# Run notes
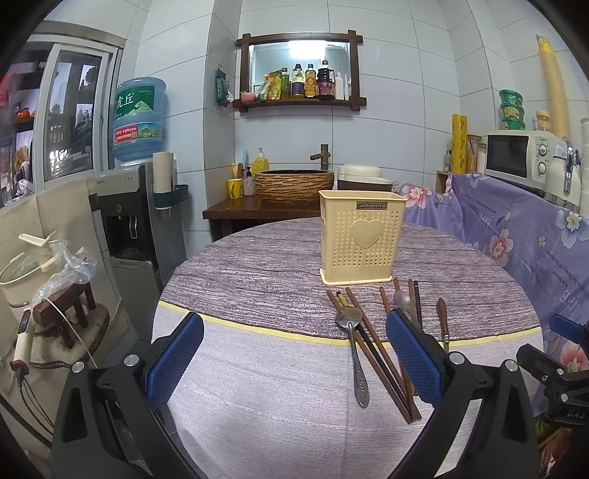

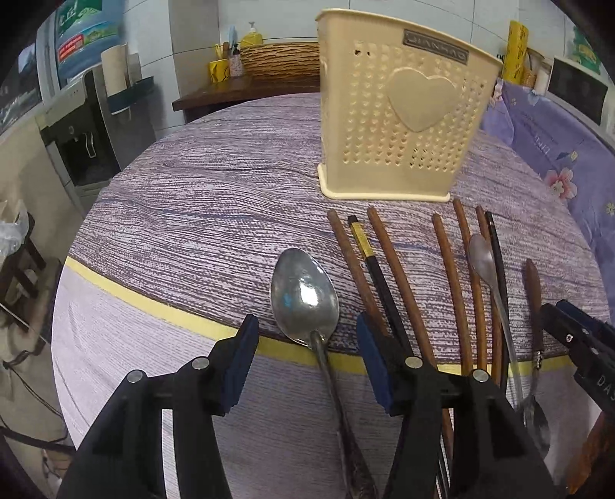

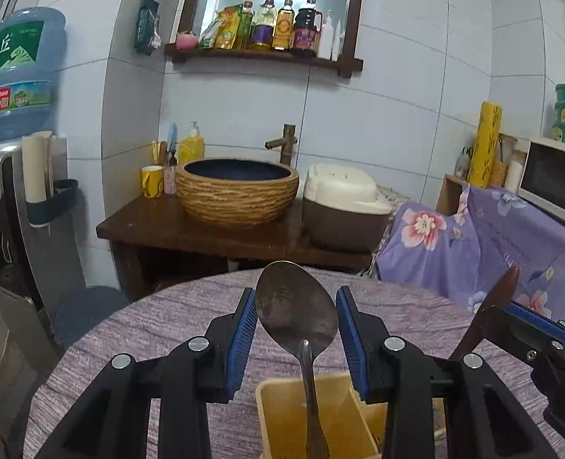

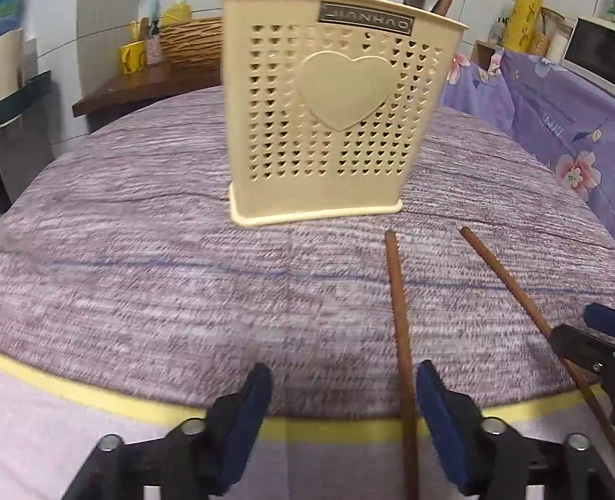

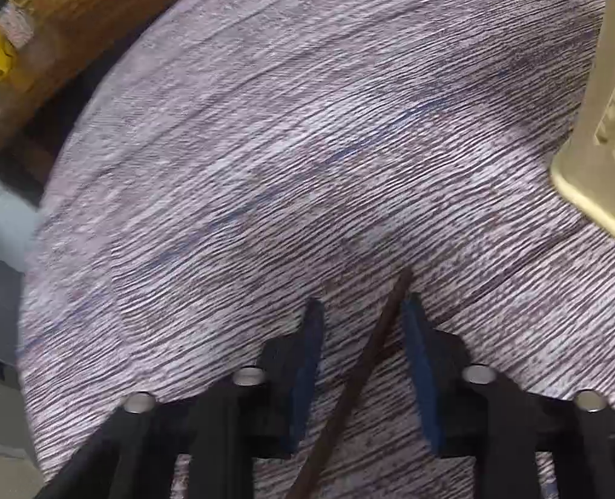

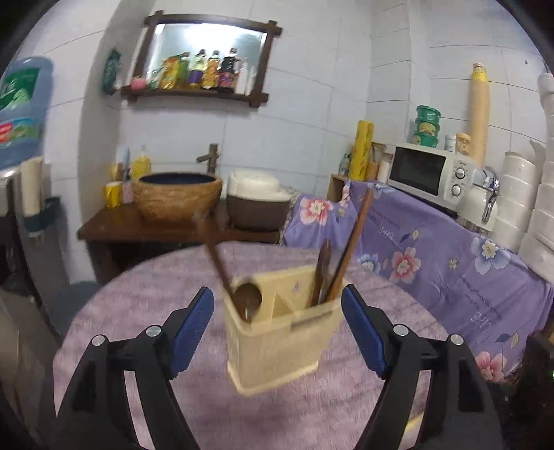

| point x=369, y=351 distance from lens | 70 mm |
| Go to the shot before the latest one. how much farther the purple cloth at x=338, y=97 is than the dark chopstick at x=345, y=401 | 62 mm |
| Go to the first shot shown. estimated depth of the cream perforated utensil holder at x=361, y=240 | 355 mm |
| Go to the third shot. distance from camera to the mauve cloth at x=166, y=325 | 370 mm |
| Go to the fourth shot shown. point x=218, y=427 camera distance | 73 mm |
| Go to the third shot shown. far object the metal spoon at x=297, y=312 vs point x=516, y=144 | point x=516, y=144 |
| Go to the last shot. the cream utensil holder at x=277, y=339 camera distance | 186 mm |
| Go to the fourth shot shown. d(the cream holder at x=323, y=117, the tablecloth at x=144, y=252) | 143 mm |
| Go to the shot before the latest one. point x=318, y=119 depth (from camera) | 192 mm |
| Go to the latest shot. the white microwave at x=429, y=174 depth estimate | 740 mm |
